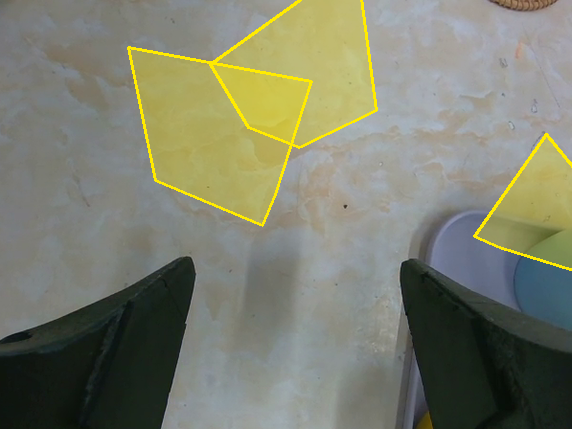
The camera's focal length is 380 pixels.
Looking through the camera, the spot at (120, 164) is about 0.22 m away.
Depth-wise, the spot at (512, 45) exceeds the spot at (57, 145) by 0.05 m.
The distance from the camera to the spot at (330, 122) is 0.24 m.
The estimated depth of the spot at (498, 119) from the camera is 0.25 m.
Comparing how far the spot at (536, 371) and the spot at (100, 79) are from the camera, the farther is the spot at (100, 79).
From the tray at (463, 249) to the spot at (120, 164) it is 0.21 m.
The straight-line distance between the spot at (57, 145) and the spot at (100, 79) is 0.05 m.
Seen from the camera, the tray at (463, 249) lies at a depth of 0.23 m.
